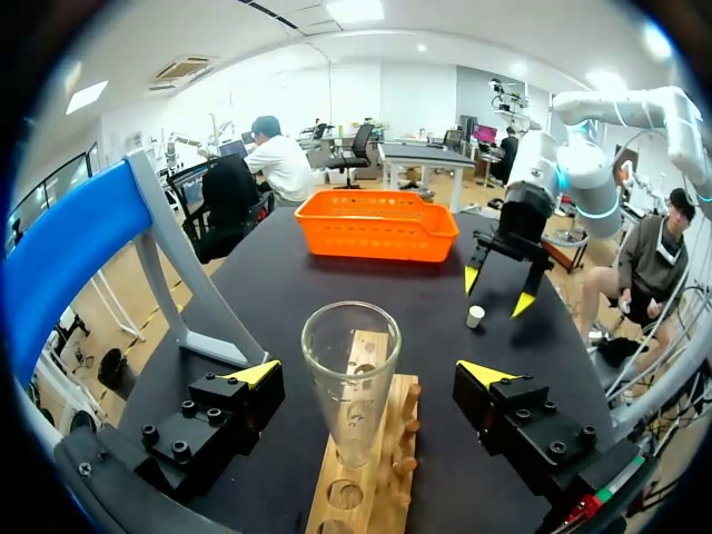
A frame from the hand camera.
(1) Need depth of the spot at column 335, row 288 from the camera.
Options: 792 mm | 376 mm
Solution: 376 mm
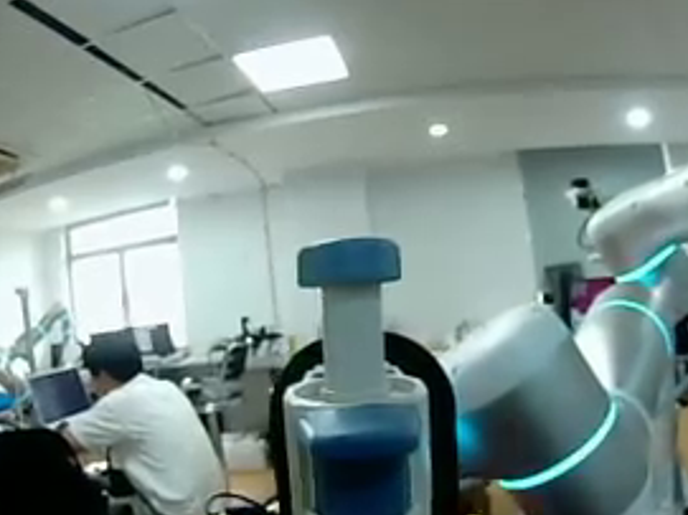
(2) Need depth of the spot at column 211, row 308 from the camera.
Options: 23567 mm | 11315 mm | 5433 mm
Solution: 5433 mm
